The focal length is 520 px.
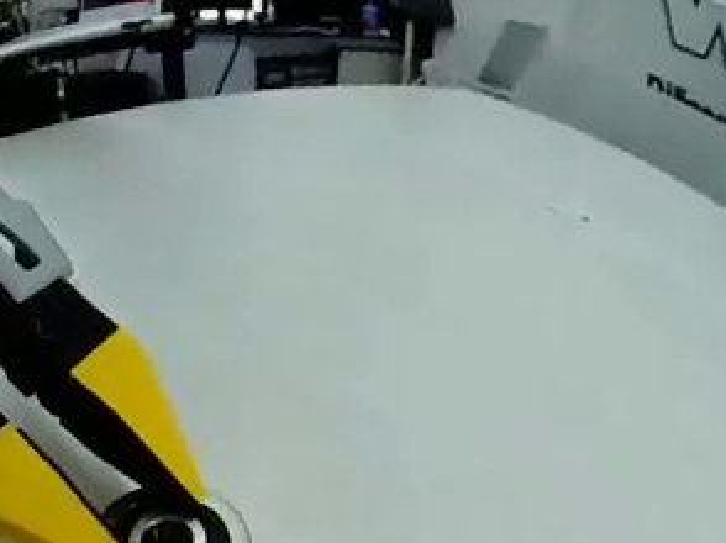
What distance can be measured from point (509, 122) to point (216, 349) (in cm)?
77.7

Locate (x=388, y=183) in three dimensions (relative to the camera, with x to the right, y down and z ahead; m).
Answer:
(0.023, -0.071, 0.425)

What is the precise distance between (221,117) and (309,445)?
1.564 feet

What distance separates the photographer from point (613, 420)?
0.218 m

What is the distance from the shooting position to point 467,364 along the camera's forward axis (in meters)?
0.230

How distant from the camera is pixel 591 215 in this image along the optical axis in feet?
1.580

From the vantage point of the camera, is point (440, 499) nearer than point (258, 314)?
Yes

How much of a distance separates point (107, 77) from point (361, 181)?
7.477ft

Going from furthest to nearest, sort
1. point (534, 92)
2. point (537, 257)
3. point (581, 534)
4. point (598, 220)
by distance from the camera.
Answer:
point (534, 92) > point (598, 220) > point (537, 257) > point (581, 534)

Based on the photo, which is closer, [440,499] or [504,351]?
[440,499]

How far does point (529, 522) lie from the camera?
0.525 feet

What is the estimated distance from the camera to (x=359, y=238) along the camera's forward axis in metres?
0.321

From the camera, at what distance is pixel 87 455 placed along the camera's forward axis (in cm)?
14.5

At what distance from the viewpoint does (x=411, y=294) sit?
0.273 m

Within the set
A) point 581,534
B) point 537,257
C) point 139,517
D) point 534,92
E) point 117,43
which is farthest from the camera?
point 534,92

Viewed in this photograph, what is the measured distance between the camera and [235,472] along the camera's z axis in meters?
0.154

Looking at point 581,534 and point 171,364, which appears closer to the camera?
point 581,534

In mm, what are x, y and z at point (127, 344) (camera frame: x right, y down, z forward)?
(-59, 18, 122)

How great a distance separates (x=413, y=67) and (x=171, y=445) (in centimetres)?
243.3

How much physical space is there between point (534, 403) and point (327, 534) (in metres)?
0.115

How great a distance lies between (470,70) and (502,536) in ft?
7.509

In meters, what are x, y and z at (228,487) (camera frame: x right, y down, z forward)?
(-0.040, 0.067, 0.148)

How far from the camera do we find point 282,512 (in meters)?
0.145
